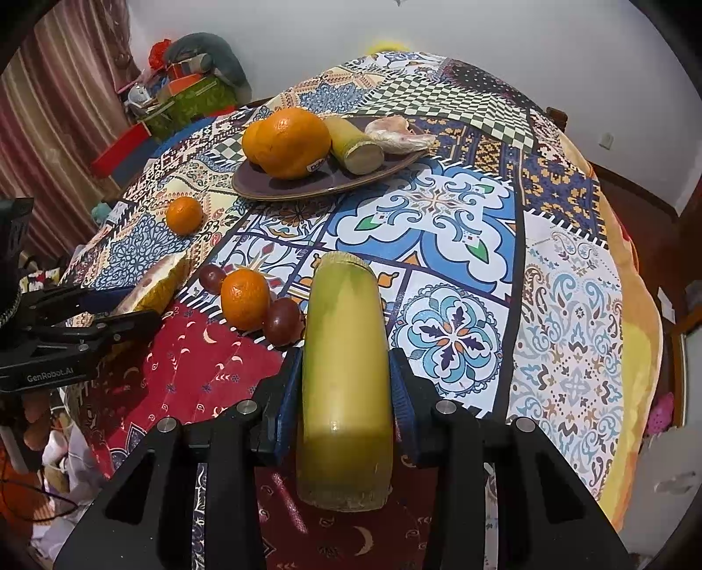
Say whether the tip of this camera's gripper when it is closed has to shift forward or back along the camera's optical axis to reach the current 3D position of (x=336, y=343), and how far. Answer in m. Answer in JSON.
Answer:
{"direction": "back", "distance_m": 0.026}

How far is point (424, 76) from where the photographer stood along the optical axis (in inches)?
14.83

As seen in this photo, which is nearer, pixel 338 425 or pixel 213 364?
pixel 338 425

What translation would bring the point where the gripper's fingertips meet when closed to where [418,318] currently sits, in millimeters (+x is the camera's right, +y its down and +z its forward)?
(38, -22, 7)

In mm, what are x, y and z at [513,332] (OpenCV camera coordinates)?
(95, 24, 130)

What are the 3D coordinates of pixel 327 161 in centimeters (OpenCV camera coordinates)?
(-1.5, -12.5, 24.1)

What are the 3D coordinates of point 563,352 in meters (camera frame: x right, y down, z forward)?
(0.135, 0.038, 0.123)

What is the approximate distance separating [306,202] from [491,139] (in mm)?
244

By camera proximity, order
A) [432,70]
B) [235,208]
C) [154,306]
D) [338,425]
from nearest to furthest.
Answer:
1. [338,425]
2. [154,306]
3. [235,208]
4. [432,70]

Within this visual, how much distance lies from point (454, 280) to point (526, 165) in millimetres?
180

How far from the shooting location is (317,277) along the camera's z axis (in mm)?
131

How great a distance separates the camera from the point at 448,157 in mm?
220

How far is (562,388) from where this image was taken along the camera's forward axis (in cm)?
11.2

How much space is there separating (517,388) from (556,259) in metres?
0.107

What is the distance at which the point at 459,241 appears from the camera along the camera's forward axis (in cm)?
15.8

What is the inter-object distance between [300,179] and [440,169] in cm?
12.5

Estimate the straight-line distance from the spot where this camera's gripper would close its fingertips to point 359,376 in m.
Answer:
0.036

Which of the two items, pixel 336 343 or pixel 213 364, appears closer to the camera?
pixel 336 343

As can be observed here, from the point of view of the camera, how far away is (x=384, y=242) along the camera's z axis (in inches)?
6.57

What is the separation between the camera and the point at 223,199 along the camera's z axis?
241 mm

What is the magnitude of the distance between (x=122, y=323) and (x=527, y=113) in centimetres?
60.3

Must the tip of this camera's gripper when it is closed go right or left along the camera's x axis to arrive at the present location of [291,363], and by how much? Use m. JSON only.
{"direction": "left", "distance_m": 0.021}

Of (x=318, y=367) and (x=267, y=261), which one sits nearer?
(x=318, y=367)

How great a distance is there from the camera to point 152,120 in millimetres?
1094

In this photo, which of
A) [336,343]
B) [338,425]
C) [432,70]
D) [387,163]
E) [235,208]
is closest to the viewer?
[338,425]

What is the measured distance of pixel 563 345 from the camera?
125mm

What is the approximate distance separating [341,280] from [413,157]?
0.433 ft
